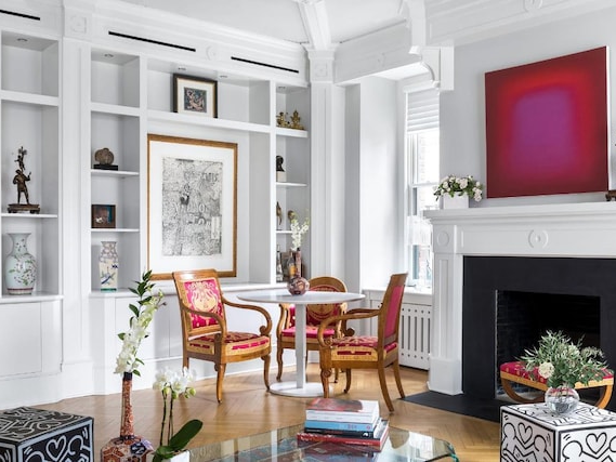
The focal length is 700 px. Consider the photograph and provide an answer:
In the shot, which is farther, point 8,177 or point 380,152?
point 380,152

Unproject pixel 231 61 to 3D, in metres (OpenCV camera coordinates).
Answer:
(-0.69, -1.53, 6.29)

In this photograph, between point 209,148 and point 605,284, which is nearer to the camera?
point 605,284

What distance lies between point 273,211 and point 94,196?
5.29ft

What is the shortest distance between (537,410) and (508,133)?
2424mm

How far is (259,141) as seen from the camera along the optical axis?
666 centimetres

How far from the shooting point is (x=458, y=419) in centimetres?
461

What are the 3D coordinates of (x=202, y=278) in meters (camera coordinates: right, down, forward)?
(-0.86, 0.39, 5.72)

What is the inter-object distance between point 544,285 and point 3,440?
352cm

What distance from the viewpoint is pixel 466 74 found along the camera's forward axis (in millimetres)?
5383

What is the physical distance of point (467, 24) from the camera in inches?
204

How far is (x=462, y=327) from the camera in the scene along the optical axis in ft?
17.4

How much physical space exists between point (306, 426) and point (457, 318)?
2591 millimetres

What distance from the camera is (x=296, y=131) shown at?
6733 millimetres

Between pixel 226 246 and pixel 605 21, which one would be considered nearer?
pixel 605 21

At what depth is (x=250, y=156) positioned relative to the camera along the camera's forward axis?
267 inches

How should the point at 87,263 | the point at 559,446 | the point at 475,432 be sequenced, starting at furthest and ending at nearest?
the point at 87,263, the point at 475,432, the point at 559,446

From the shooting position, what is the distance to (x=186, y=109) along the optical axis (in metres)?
6.25

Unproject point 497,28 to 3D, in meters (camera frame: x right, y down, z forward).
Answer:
(1.37, -1.47, 5.04)

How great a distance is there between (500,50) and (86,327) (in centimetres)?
376

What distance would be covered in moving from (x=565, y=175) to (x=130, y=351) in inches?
133

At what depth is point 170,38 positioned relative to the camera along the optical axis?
5926 millimetres

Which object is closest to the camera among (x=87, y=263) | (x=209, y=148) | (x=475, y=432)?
(x=475, y=432)
